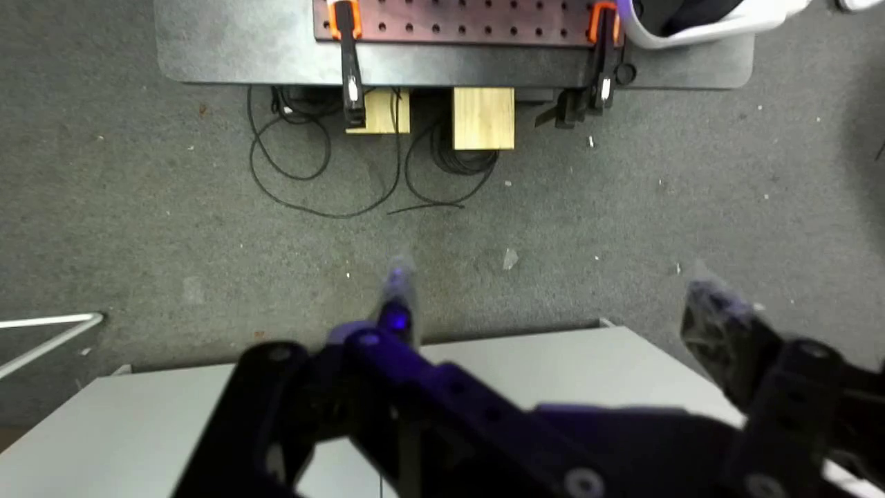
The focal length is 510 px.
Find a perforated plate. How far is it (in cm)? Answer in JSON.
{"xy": [548, 23], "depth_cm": 44.5}
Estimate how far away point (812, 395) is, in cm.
9.2
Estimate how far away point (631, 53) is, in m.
0.45
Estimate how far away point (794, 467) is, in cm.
7.2
